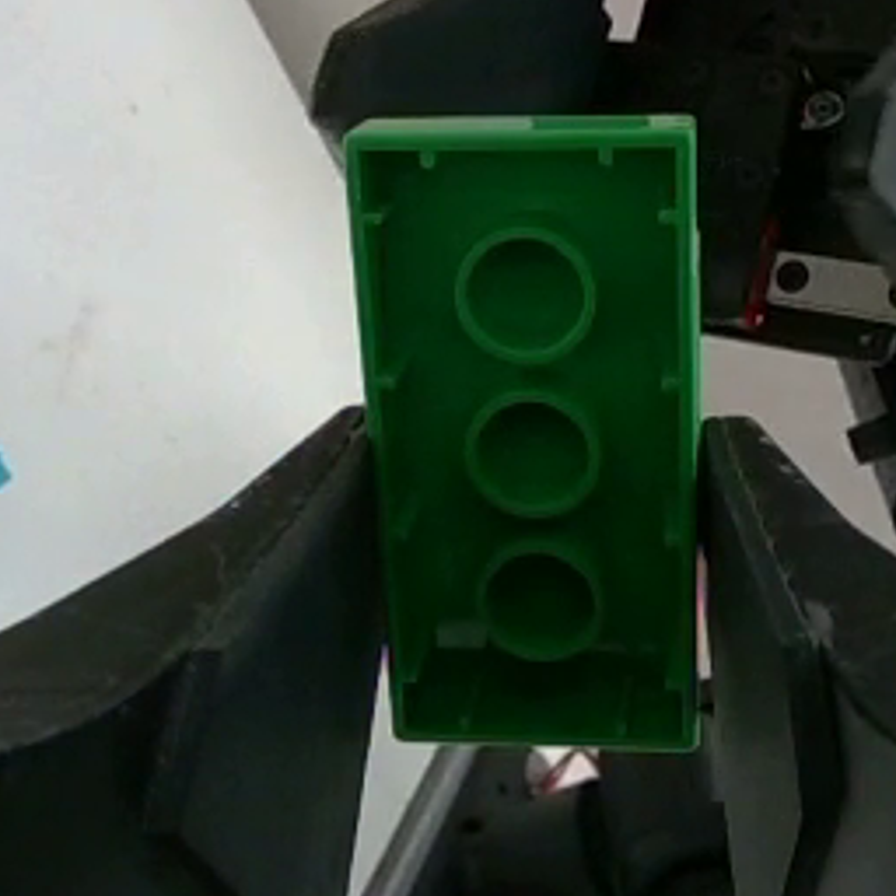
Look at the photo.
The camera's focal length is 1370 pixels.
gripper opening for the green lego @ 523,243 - 3.2 centimetres
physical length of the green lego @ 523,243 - 6.3 centimetres
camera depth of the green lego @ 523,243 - 13.3 centimetres
